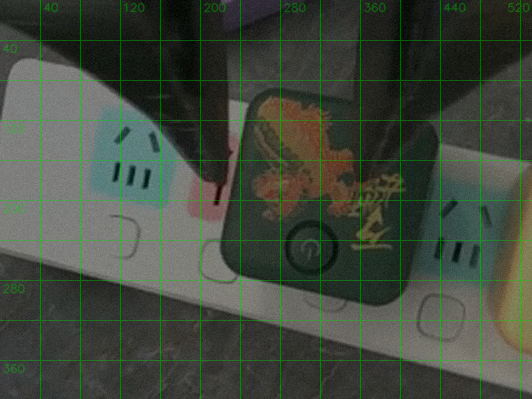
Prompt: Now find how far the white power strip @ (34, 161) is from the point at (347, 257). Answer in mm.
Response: About 148mm.

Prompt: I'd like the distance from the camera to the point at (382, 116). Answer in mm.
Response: About 111mm.

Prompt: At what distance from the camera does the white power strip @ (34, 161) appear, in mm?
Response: The camera is 307mm from the white power strip @ (34, 161).

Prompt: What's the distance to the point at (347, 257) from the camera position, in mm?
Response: That's 219mm.

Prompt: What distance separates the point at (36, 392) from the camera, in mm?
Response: It's about 339mm away.

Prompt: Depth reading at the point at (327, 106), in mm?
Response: The point at (327, 106) sits about 221mm away.

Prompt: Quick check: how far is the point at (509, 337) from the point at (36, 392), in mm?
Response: Roughly 220mm in a straight line.

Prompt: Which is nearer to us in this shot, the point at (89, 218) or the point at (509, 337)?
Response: The point at (509, 337).

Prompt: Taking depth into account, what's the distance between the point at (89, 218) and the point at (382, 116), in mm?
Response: Around 209mm, point to point.

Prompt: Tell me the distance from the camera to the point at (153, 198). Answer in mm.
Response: That's 295mm.

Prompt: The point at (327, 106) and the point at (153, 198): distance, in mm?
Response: ~99mm

